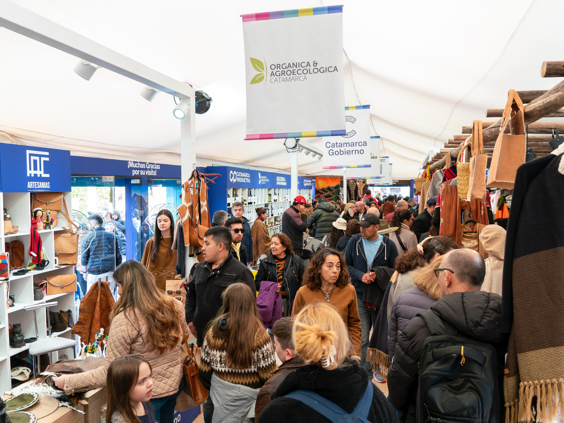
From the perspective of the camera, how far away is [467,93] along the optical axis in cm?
503

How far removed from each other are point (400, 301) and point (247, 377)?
106cm

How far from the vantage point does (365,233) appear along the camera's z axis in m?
4.39

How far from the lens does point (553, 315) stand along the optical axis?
135 centimetres

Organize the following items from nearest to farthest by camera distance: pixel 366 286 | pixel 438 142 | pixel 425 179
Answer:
1. pixel 366 286
2. pixel 425 179
3. pixel 438 142

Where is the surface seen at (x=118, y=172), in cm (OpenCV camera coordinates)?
(-242, -57, 610)

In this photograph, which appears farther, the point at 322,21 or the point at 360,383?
the point at 322,21

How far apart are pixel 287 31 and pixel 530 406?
10.1 ft

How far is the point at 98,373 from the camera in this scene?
2387mm

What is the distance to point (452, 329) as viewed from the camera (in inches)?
70.5

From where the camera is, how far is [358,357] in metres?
2.31

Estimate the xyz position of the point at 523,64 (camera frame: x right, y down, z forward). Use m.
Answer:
(2.08, -1.26, 3.55)

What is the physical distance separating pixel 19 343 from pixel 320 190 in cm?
1642

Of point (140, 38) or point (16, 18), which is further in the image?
point (140, 38)

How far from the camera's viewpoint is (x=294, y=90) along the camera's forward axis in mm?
3512

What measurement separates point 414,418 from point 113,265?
16.1ft

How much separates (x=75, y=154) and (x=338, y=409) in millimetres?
6351

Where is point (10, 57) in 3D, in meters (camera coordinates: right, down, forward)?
(-2.49, -1.41, 3.78)

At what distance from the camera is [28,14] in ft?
8.68

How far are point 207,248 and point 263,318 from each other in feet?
2.98

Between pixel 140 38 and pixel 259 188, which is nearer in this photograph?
pixel 140 38

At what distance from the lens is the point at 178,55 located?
190 inches

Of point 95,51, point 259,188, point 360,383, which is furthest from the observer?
point 259,188
